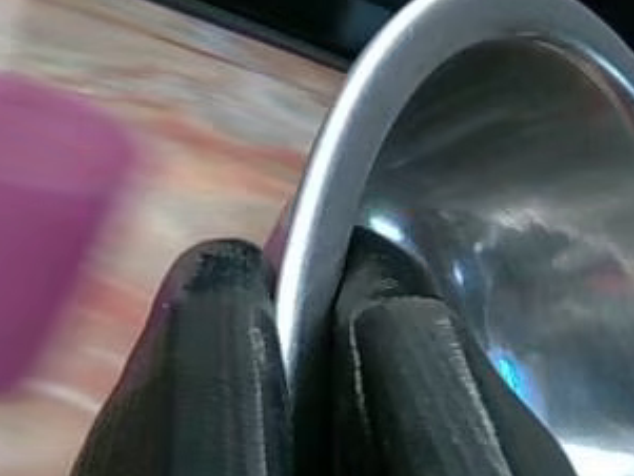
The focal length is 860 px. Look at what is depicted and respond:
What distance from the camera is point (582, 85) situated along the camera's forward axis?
149mm

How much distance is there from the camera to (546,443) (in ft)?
0.222

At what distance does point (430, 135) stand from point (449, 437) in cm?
8.3

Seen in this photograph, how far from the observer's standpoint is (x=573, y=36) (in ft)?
0.459

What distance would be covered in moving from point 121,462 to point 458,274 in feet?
0.354

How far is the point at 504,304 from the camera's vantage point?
16.6 cm

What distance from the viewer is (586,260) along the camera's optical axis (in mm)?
167

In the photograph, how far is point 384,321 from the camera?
0.244 ft

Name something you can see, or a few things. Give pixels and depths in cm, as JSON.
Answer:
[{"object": "bowl", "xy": [548, 272], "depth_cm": 16.6}]

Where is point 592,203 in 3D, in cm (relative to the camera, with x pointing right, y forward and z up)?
(5.0, 16.4, 0.6)

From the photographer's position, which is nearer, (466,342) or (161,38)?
(466,342)

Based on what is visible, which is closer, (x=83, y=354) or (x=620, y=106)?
(x=620, y=106)

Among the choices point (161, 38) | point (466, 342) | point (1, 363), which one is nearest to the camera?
point (466, 342)

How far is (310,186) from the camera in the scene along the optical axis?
85 mm

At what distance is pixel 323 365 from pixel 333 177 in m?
0.018

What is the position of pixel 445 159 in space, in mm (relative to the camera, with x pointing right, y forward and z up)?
(21, 147, 13)

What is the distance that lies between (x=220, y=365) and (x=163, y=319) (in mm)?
10

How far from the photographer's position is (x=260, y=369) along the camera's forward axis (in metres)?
0.068
